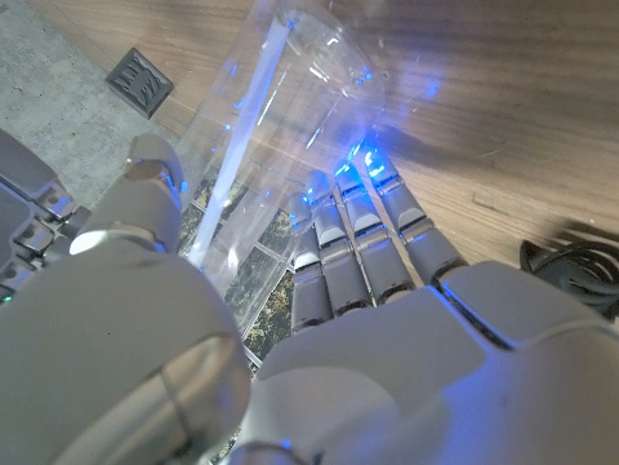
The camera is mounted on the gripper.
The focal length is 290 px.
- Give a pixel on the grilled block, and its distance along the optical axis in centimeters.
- column 138, row 80, 38.5 cm
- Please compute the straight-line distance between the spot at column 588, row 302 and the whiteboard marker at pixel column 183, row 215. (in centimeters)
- Not in view.
